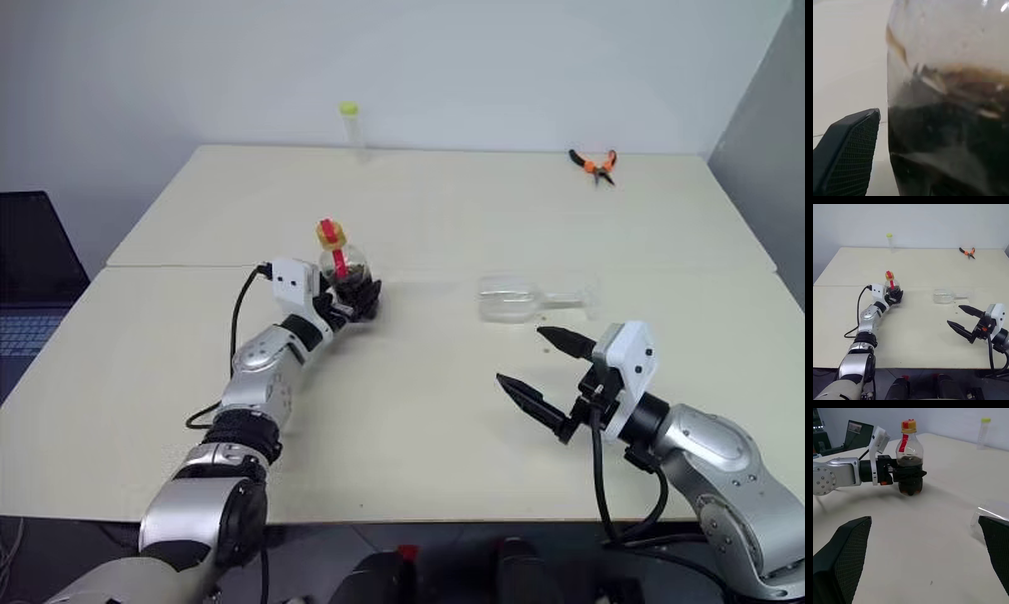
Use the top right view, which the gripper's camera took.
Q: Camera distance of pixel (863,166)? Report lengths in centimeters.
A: 8.4 centimeters or so.
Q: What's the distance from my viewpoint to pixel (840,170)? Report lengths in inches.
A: Somewhere near 2.7 inches.
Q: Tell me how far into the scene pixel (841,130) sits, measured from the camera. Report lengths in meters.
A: It's 0.078 meters away.
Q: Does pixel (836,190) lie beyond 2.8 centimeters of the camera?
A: Yes
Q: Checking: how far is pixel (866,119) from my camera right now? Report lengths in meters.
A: About 0.088 meters.
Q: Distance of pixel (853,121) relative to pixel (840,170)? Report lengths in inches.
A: approx 0.7 inches
